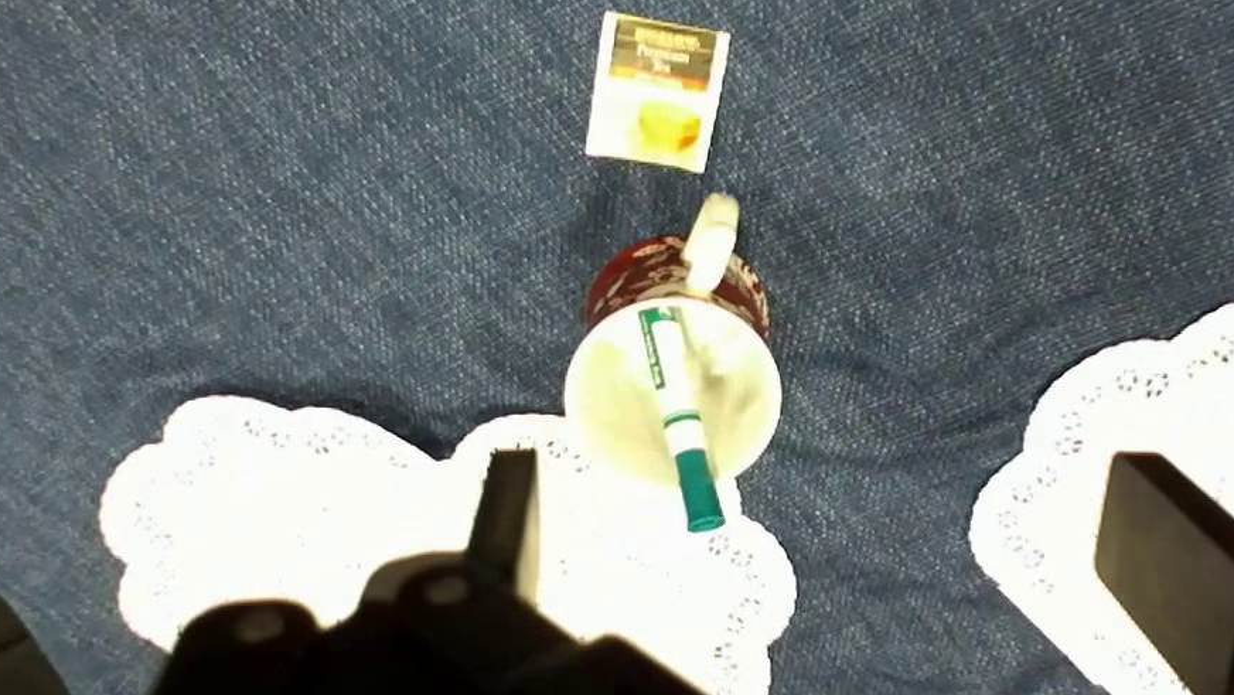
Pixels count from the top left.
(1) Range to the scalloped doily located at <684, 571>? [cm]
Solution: 58.6 cm
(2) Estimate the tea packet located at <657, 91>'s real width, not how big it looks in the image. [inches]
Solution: 2.3 in
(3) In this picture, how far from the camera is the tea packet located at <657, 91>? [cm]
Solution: 47.6 cm
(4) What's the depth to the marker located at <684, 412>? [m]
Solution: 0.468 m
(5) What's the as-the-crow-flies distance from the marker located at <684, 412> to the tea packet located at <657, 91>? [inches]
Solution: 5.8 in
